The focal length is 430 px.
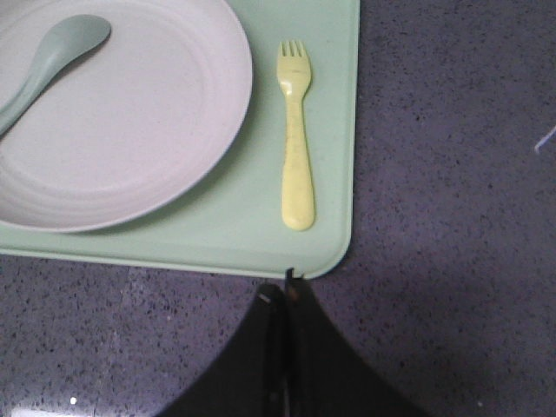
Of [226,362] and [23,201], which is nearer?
[226,362]

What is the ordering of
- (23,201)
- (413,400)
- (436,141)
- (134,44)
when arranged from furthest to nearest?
(134,44) > (436,141) > (23,201) > (413,400)

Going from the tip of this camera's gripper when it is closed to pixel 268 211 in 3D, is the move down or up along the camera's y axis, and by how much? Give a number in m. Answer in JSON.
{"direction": "up", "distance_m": 0.023}

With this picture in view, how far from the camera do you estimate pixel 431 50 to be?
0.35 m

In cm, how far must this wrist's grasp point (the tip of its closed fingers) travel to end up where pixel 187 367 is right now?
16.4

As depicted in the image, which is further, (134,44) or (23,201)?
(134,44)

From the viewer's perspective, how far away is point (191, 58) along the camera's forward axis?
13.38 inches

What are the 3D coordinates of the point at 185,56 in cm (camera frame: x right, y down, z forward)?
(-7.1, -11.2, 34.0)

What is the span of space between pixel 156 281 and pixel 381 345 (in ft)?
0.48

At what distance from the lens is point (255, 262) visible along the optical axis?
27.8 cm

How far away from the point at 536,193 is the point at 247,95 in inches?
8.38

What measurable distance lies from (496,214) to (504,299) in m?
0.06

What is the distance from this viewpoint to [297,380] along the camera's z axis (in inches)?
2.98

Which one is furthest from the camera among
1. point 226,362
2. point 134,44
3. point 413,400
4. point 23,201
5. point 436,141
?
point 134,44

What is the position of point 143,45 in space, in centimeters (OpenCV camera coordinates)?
(-10.4, -12.1, 34.2)

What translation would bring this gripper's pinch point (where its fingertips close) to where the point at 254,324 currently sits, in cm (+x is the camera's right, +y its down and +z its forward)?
(-0.7, -0.6, -2.7)

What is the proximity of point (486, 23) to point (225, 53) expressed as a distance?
22.0cm

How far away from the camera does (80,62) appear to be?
0.34m

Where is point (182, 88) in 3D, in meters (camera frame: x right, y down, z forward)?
(-0.071, -0.085, 0.329)

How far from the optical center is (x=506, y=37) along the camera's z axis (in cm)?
35.5

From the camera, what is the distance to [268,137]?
1.033 feet

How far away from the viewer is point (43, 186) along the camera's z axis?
11.70 inches

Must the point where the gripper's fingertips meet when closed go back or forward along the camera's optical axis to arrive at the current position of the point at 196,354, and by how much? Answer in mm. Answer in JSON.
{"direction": "forward", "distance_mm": 142}

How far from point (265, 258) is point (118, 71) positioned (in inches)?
7.35

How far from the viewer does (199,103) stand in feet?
1.07

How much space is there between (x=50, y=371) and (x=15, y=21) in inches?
10.31
